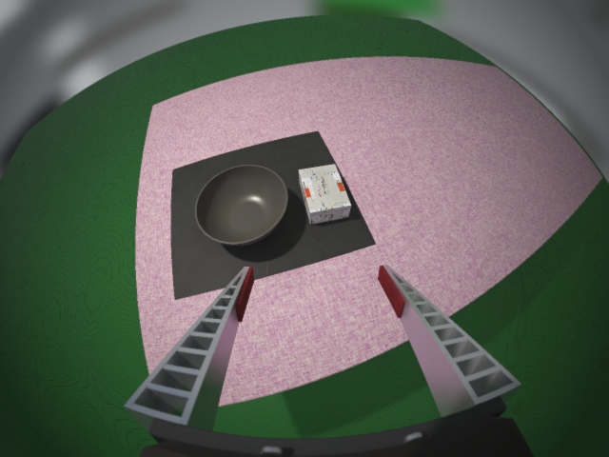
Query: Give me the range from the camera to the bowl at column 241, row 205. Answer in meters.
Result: 0.469 m.
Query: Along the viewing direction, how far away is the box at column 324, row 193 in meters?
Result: 0.432 m.
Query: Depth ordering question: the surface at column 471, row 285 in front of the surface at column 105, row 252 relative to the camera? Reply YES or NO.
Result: YES.
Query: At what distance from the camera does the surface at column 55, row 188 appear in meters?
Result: 1.471 m.
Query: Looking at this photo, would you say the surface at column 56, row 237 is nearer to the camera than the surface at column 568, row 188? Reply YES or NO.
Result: NO.
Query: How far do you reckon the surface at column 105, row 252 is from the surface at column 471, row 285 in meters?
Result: 1.711 m.
